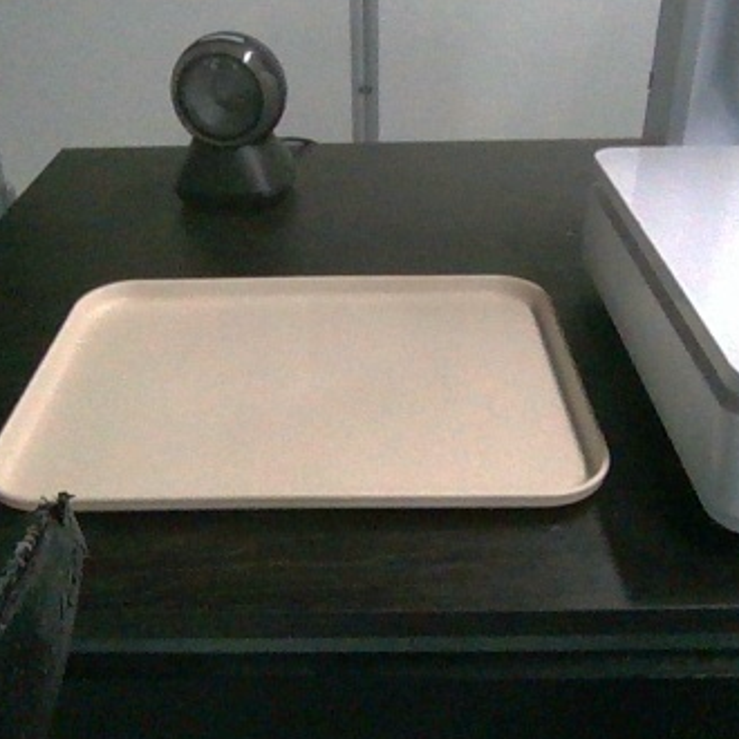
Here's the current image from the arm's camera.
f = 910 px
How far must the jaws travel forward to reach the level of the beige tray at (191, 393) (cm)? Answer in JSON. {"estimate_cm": 34}
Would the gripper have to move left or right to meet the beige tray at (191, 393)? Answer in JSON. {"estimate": "left"}
